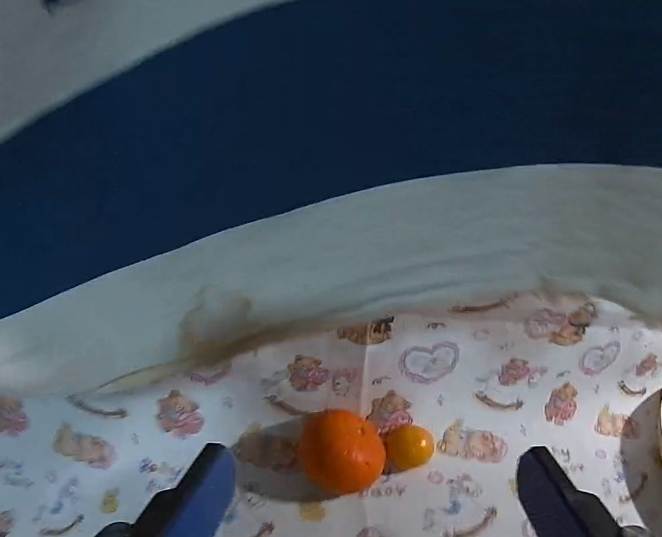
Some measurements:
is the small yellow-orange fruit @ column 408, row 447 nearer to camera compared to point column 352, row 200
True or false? False
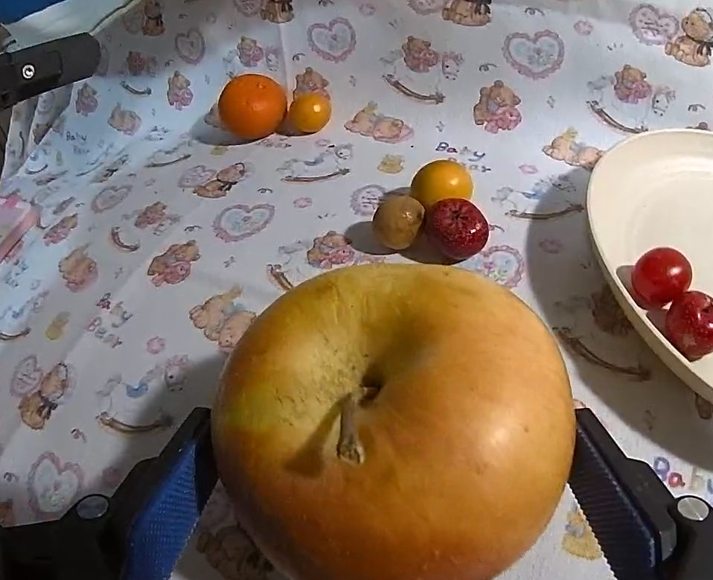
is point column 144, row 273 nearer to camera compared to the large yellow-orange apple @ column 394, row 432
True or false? False
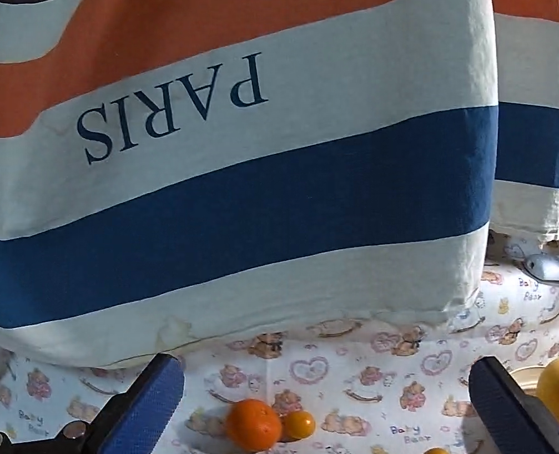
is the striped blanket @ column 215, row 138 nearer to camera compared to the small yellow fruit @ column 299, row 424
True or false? True
